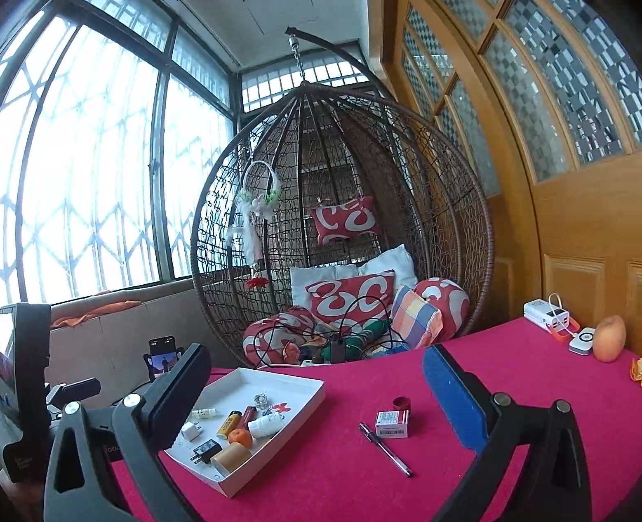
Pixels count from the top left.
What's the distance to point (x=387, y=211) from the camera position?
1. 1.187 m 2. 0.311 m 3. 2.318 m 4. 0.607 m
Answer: 1
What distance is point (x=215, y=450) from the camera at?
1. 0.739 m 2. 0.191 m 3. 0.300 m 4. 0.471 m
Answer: 3
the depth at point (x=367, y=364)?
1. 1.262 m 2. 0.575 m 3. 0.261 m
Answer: 2
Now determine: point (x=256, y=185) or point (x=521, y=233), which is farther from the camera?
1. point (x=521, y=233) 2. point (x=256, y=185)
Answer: 2
